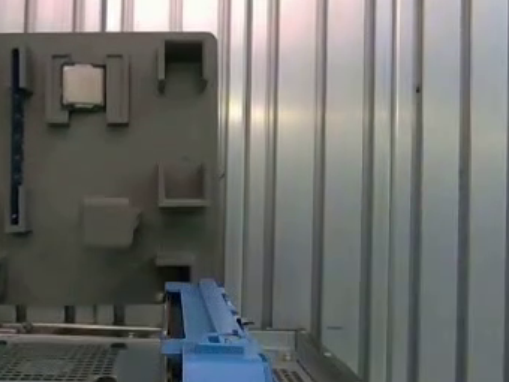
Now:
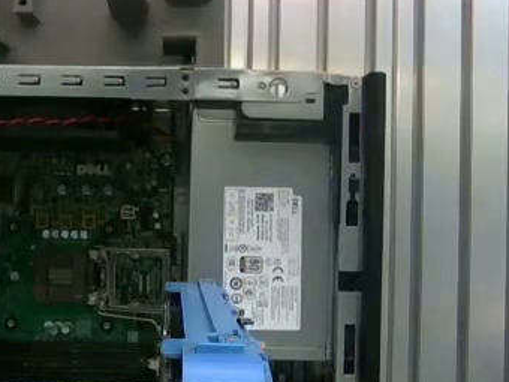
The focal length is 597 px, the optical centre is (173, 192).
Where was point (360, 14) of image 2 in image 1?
[356, 218]
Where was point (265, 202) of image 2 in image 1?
out of view
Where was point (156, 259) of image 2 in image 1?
out of view
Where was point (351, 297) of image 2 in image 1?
out of view
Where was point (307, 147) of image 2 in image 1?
out of view
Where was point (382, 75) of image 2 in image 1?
out of view
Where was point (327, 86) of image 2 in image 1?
out of view
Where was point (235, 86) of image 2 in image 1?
out of view
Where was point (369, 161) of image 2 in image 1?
out of view
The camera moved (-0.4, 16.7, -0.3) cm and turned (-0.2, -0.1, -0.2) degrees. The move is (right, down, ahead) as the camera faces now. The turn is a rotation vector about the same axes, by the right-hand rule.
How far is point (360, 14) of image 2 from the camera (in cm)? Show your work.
In image 1: (356, 218)
Lens distortion: small
With the camera's turn undone = (356, 218) rotated by (0.2, 0.1, 0.2) degrees = (357, 217)
Shift in y = 217 - 14 = 203 px
Pixels from centre = 217 - 192 = 25 px
Depth = (focal length * move down - pixels from centre * move ahead) / shift = (597 * 16.7 - 25 * (-0.3)) / 203 = (9969.9 - (-7.5)) / 203 = 9977.4 / 203 = 49.1 cm
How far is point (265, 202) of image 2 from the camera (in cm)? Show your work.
In image 1: out of view, so can't triangulate
Depth by eye: about 32.4 cm
